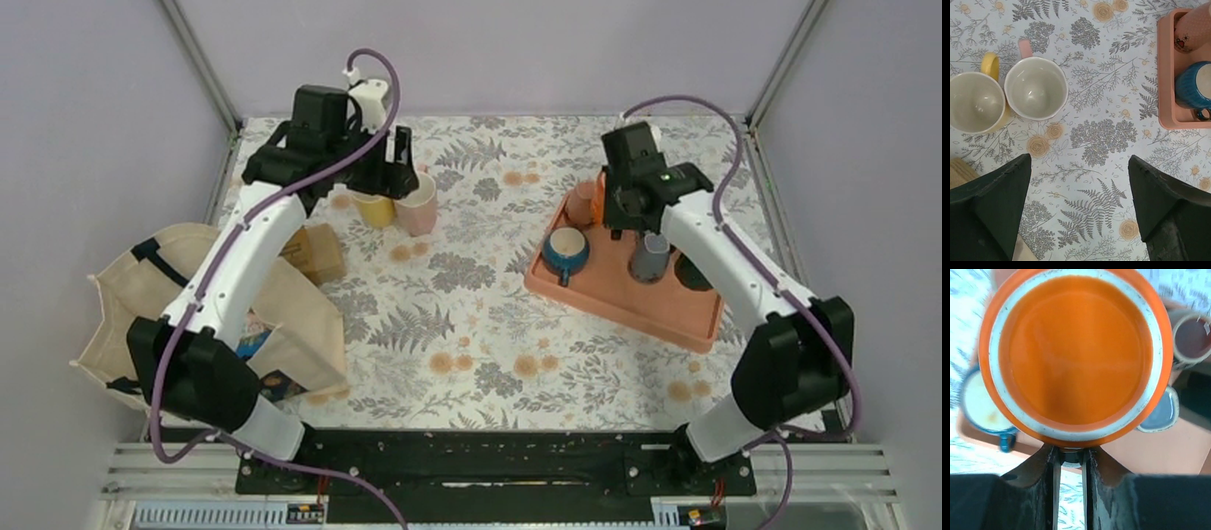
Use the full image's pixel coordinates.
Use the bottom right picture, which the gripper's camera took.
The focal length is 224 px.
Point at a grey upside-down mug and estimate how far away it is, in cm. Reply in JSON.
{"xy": [1160, 411], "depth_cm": 20.2}
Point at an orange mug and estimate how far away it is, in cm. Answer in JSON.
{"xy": [1074, 354], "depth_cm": 9.1}
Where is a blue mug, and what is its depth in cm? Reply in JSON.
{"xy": [982, 408], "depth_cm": 22.1}
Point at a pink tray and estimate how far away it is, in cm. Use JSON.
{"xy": [1156, 451], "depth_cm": 30.8}
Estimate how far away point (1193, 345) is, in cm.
19.2
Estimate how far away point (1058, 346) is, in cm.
9.1
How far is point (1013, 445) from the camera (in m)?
0.276
